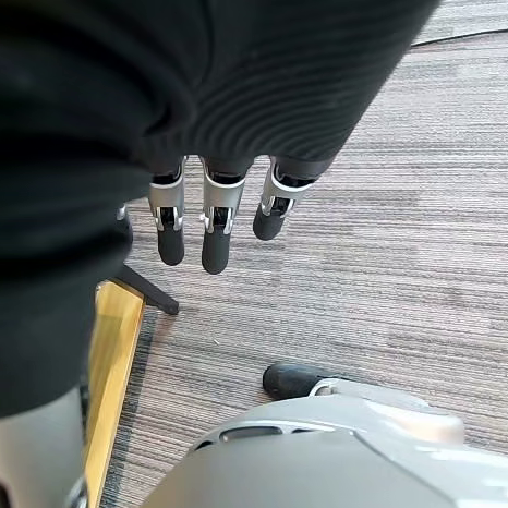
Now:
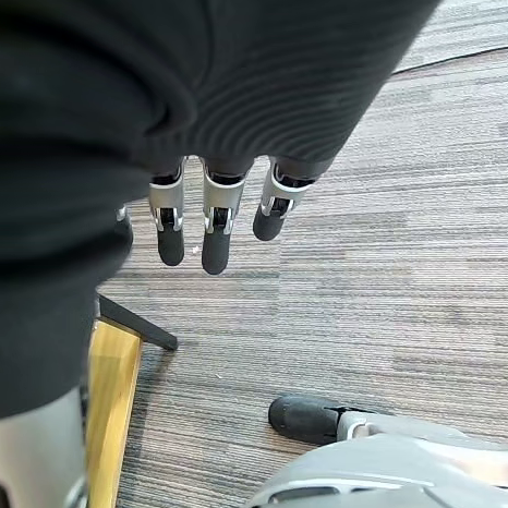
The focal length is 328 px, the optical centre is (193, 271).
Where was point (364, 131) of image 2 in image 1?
[385, 103]
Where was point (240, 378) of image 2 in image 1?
[237, 345]
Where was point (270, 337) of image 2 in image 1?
[270, 308]
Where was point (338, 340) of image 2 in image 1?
[337, 315]
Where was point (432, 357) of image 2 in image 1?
[426, 336]
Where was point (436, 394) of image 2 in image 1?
[426, 371]
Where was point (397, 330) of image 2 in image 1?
[395, 308]
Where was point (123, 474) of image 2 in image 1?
[120, 427]
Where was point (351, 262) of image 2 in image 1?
[358, 238]
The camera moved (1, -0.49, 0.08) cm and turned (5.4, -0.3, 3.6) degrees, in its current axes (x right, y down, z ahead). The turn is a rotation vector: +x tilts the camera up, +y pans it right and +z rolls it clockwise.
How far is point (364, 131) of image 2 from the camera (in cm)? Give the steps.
In image 1: (385, 103)
Lens distortion: small
Without the rotation = (385, 103) rotated by (-5.4, 0.3, -3.6) degrees = (369, 129)
Shift in x = 369 - 364 = 5 px, too small to triangulate
Estimated depth ≈ 62.6 cm
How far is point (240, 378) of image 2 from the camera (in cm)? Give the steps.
In image 1: (237, 345)
Lens distortion: small
Without the rotation = (237, 345) rotated by (-5.4, 0.3, -3.6) degrees = (246, 375)
Shift in x = 246 - 240 = 6 px, too small to triangulate
Estimated depth ≈ 54.2 cm
